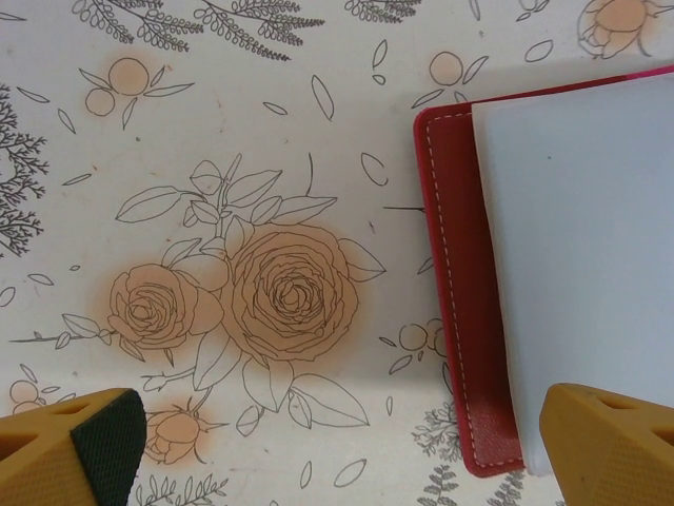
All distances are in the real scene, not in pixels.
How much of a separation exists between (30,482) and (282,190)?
0.084m

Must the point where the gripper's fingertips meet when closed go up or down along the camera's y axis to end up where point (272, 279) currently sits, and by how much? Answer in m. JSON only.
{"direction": "up", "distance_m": 0.027}

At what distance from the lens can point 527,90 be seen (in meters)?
0.115

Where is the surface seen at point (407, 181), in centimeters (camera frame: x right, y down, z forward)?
(2.1, -2.0, 11.8)

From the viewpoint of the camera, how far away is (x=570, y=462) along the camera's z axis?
8.3 cm

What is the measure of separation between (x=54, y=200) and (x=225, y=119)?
0.057 meters

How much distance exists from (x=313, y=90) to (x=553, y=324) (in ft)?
0.303

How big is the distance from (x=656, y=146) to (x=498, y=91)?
4.3 centimetres

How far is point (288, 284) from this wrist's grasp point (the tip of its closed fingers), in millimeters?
41

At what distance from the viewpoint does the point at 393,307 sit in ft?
0.397

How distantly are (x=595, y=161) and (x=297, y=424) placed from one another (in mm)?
111

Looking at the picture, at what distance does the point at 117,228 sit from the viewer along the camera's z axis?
0.122m

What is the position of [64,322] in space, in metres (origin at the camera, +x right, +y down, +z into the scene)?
(-0.081, 0.021, 0.125)

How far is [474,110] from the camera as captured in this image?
0.107m

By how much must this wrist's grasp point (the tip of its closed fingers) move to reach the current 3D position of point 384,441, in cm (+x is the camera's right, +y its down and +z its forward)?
(1.4, 2.2, 3.1)

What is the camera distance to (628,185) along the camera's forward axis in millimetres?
108

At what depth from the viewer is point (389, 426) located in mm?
124

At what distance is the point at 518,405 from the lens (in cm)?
11.6

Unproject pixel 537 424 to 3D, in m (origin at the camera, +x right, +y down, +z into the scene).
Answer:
(0.058, 0.048, 0.115)

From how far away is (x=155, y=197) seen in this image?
12.1cm

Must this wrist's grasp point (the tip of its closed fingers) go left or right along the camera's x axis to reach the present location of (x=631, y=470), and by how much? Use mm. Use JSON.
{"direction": "right", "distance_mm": 46}

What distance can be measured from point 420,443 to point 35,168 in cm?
14.1
